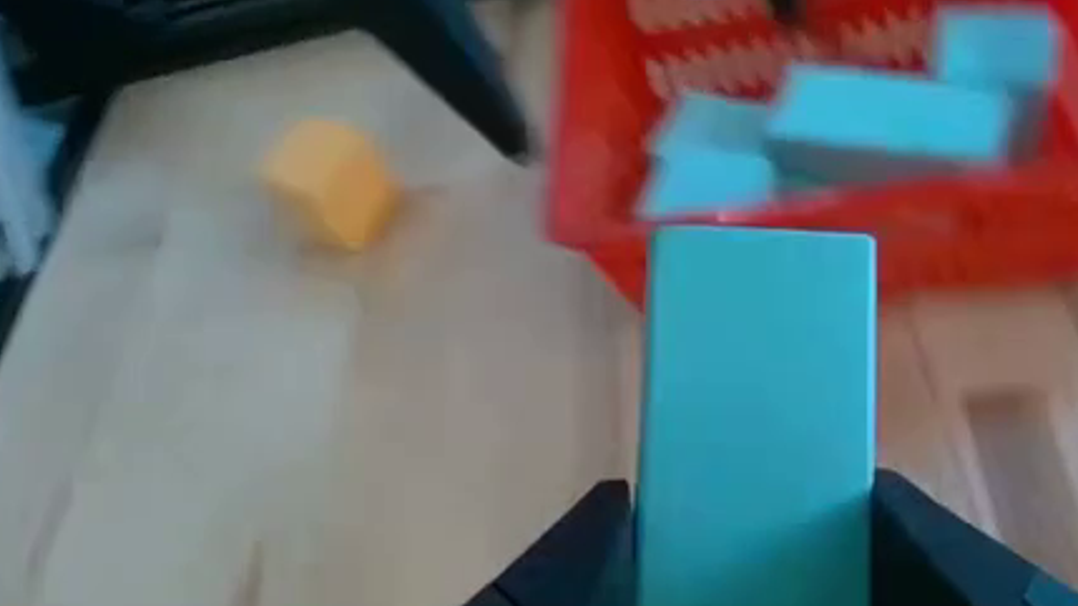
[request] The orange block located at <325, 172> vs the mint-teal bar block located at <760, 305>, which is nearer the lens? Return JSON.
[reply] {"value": "mint-teal bar block"}
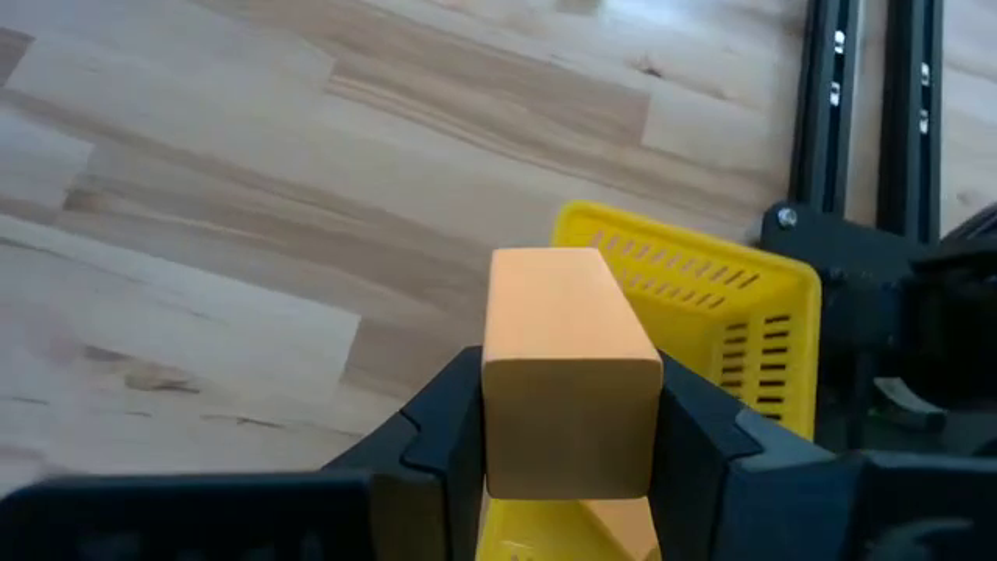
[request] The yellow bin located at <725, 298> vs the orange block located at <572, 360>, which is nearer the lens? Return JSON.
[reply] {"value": "orange block"}
